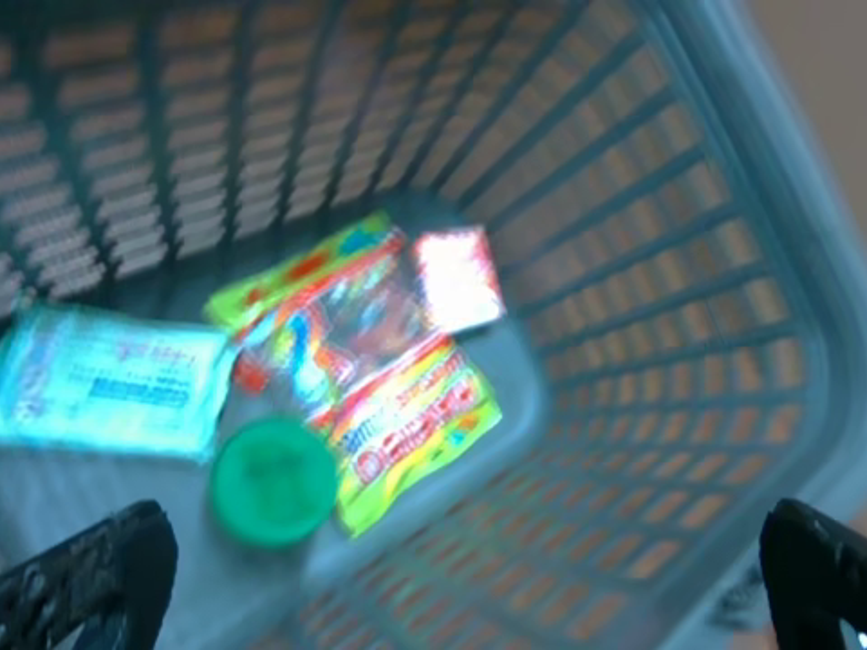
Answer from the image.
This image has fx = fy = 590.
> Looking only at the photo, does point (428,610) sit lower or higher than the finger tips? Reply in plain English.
In the photo, point (428,610) appears lower than the finger tips.
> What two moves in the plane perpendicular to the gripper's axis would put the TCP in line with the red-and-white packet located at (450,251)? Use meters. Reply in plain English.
Aligning the claw with the red-and-white packet located at (450,251) in the gripper's own frame takes 0.020 meters to the left and 0.074 meters down.
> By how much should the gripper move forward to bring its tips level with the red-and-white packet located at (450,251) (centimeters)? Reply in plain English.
The along-axis distance from the fingertips to the red-and-white packet located at (450,251) works out to 35.6 centimeters.
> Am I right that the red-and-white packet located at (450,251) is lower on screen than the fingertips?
No.
